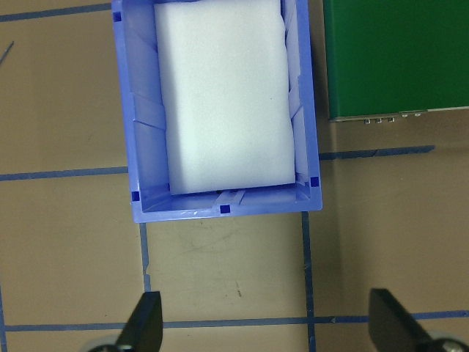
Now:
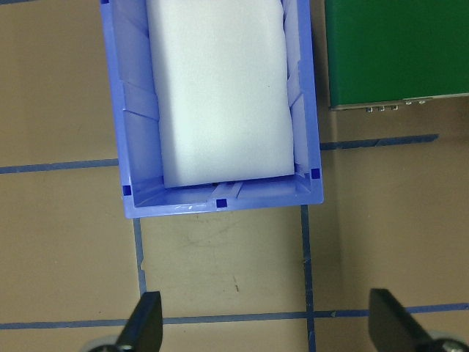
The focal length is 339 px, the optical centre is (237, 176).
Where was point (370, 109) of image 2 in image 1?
[368, 121]
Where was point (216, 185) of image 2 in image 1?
[220, 192]
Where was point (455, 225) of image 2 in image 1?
[452, 233]
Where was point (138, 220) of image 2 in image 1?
[144, 225]
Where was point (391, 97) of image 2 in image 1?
[387, 110]
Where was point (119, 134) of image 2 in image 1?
[129, 143]
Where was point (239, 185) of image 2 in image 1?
[242, 192]
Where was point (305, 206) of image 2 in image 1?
[306, 213]
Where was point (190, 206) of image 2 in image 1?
[195, 211]
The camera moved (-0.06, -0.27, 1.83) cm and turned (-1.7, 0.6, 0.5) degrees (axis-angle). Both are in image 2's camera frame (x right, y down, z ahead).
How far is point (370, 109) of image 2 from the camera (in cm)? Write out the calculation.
Match in image 1: (368, 121)
Lens distortion: small
With the camera's turn undone = (368, 121) rotated by (1.7, -0.6, -0.5) degrees = (364, 110)
Disparity in x = 364 − 370 = -6 px, too small to triangulate
Estimated depth ≈ 40.6 cm
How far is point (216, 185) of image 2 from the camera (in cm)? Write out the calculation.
Match in image 1: (220, 192)
Lens distortion: small
With the camera's turn undone = (220, 192) rotated by (1.7, -0.6, -0.5) degrees = (217, 182)
Disparity in y = 182 − 185 = -3 px, too small to triangulate
Estimated depth ≈ 44.5 cm
